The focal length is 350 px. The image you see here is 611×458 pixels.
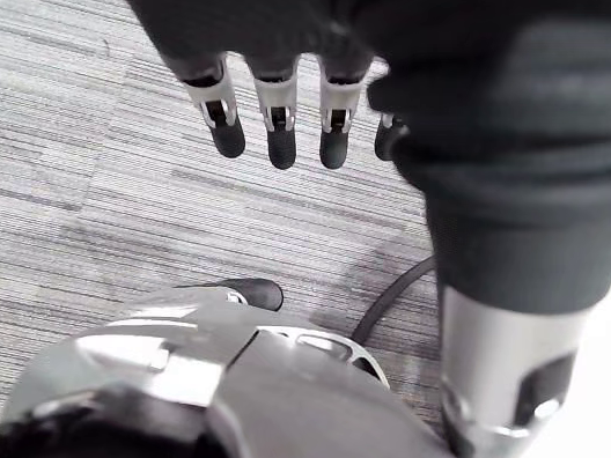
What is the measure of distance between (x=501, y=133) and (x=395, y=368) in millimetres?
616

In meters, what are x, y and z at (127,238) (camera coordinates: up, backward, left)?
(-0.017, -0.586, 0.290)

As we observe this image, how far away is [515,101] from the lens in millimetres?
44

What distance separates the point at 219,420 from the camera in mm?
86

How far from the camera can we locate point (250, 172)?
2.060ft

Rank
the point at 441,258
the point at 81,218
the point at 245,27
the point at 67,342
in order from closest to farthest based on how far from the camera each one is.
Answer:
the point at 441,258 < the point at 245,27 < the point at 67,342 < the point at 81,218

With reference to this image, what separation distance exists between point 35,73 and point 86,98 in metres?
0.097

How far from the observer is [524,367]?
6.1 cm

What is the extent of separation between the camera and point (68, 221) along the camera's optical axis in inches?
22.98

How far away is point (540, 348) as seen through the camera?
0.193 feet

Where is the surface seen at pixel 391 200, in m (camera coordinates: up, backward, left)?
(0.052, -0.642, -0.159)

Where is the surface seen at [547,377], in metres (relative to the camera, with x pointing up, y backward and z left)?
(-0.027, -0.061, -0.045)

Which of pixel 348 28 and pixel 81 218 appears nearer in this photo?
pixel 348 28

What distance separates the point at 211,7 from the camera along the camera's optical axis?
0.257 feet

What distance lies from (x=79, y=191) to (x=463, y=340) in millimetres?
668

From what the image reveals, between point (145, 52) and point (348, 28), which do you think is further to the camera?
point (145, 52)

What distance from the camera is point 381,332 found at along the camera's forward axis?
598mm

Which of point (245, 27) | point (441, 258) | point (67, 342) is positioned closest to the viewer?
point (441, 258)

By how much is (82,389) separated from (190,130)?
588 millimetres

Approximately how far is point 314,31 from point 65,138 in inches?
26.36

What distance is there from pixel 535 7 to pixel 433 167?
22 mm

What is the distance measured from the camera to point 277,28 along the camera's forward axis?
8.2cm

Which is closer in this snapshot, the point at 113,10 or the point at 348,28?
the point at 348,28
